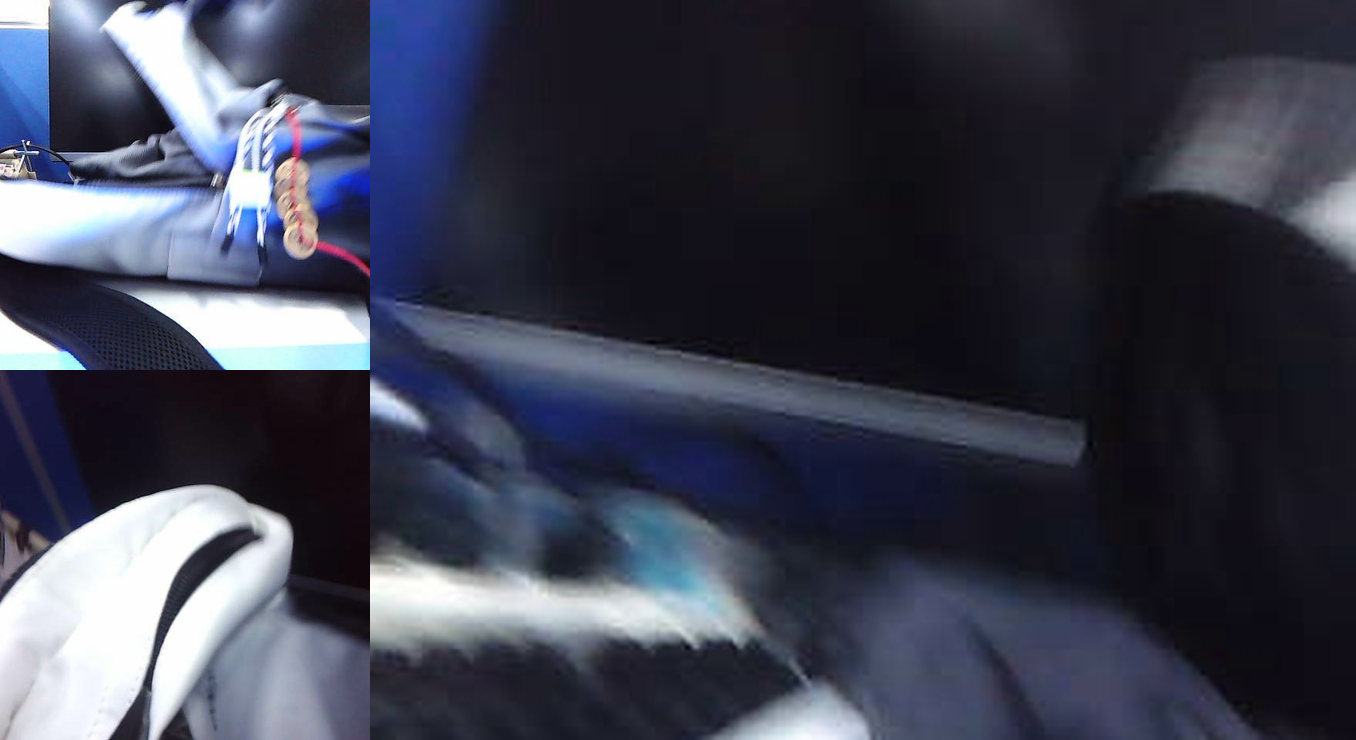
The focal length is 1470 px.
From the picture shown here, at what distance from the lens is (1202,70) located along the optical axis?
510mm

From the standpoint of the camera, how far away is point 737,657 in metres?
0.54

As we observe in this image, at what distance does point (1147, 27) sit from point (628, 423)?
27.5 cm

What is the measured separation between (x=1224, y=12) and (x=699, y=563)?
0.30 meters

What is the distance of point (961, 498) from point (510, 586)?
195 mm

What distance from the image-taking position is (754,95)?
0.47 m

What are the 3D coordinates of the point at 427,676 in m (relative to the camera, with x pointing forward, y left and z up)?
(0.475, 0.143, -0.101)

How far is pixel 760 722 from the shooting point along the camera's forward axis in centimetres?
51.2

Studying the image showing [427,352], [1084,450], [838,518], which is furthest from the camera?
[838,518]

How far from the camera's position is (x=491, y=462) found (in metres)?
0.57

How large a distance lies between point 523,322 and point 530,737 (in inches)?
5.34

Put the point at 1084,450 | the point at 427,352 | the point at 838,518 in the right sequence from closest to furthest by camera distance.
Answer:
1. the point at 427,352
2. the point at 1084,450
3. the point at 838,518

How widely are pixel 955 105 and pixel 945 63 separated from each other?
0.050 ft

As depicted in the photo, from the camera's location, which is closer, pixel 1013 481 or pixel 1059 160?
pixel 1059 160

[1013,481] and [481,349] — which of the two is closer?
[481,349]

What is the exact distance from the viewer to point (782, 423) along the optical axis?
535 millimetres

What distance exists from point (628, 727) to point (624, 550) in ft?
0.43

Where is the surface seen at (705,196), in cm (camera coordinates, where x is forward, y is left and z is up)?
(48.3, 5.2, 5.7)

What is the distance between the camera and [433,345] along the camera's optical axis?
0.48 meters

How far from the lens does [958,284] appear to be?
0.53m

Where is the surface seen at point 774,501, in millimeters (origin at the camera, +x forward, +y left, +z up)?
(671, 41, -60)

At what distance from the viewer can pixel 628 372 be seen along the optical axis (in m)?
0.51
